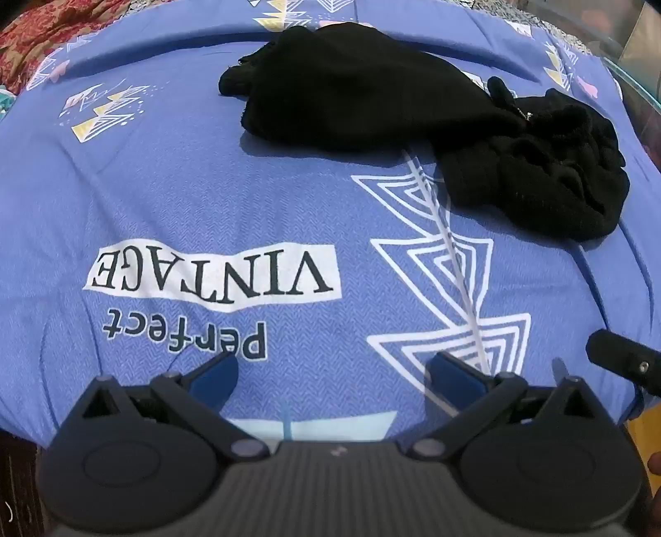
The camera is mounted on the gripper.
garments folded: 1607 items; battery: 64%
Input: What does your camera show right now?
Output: A crumpled black garment lies on a blue printed cloth, with the dark gripper's two fingers reaching in from the bottom of the view.
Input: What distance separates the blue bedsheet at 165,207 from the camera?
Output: approximately 17.8cm
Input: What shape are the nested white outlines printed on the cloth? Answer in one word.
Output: Triangles
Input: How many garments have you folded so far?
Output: 1607 items
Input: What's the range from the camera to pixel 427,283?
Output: approximately 16.7cm
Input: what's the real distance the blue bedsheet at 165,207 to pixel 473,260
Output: approximately 20.2cm
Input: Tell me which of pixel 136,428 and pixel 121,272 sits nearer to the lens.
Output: pixel 136,428
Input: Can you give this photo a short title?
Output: Black garment on blue fabric
